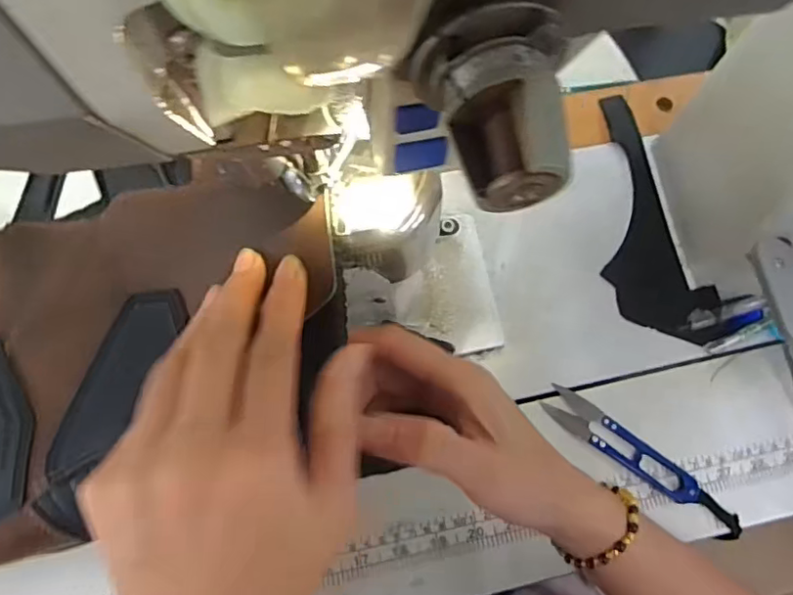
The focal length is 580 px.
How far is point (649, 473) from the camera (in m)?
0.393
